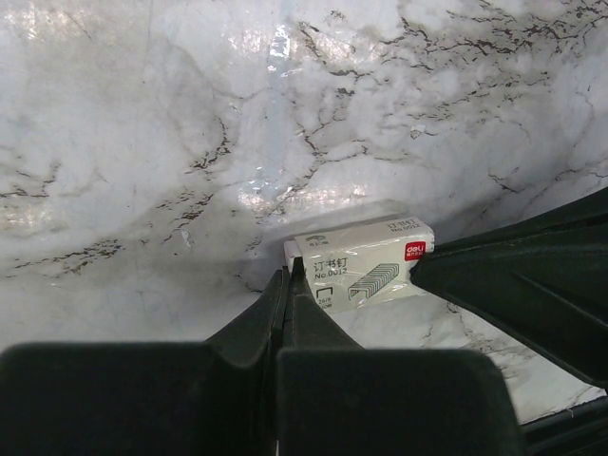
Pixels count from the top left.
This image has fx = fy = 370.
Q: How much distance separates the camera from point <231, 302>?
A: About 15.2 cm
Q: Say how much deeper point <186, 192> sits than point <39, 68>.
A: About 2.7 cm
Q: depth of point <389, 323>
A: About 19.1 cm
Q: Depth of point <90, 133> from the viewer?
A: About 11.3 cm
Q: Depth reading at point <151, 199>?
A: About 12.6 cm
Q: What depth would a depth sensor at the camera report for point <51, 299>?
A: About 12.6 cm
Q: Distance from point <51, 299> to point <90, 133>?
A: About 5.9 cm
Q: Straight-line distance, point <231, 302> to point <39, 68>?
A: About 9.9 cm
